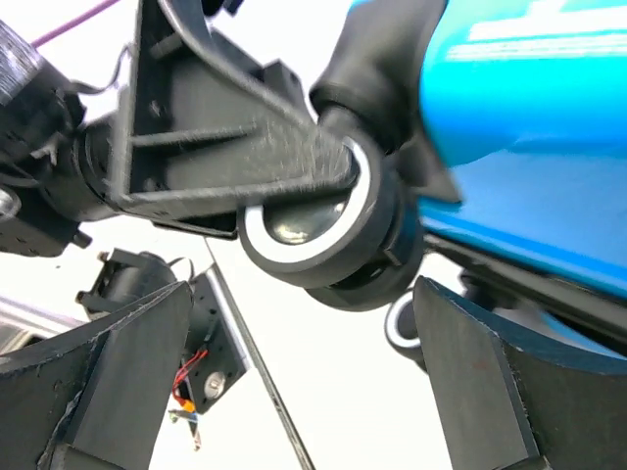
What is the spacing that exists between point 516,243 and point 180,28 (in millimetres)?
157

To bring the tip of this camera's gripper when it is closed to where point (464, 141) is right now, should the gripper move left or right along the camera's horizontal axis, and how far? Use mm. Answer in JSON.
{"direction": "right", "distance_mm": 55}

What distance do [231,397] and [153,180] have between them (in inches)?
12.38

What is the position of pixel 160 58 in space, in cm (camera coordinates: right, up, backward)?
(-6.0, 7.0, -14.9)

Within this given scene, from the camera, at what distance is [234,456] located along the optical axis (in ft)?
1.16

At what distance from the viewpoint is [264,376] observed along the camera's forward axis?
1.267 ft

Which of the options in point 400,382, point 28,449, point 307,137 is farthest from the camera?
point 400,382

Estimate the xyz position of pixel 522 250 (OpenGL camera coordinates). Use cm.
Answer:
(8.9, -0.5, -16.6)

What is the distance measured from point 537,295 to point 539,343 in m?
0.11

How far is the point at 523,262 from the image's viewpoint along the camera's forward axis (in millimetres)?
179

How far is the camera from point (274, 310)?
1.403 feet

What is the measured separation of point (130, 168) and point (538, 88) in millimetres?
131

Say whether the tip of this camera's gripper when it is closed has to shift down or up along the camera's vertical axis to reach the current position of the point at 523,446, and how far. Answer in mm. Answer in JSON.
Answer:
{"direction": "down", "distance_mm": 20}

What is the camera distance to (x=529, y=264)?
176 millimetres

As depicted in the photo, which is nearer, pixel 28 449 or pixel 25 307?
pixel 28 449

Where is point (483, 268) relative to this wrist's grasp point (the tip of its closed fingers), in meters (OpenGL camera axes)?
(0.097, 0.002, -0.062)

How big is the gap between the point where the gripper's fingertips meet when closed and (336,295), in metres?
0.01

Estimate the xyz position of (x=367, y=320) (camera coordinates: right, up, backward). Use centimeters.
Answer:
(4.7, -7.5, -35.0)

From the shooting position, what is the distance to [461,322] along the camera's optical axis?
4.06 inches

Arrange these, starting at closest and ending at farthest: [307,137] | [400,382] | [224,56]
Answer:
[307,137], [224,56], [400,382]

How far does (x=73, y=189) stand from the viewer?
218 mm

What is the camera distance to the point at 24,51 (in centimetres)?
18.2

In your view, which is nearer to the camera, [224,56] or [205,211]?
[205,211]

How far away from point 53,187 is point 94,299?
0.592ft

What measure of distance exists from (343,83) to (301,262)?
2.97 inches

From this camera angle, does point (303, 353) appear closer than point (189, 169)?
No

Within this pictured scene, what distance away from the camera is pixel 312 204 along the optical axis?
124 mm
